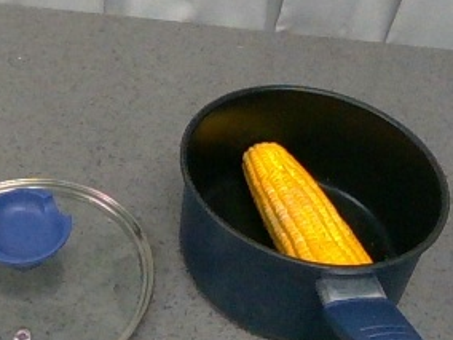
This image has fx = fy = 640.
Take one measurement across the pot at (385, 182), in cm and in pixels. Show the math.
Physical span ≈ 13.2 cm
Opposite edges: (201, 290), (415, 262)
Apparent span = sqrt((415 - 201)^2 + (290 - 262)^2) = 216 px
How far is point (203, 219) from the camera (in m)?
0.378
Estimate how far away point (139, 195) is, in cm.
49.6
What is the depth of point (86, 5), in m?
0.737
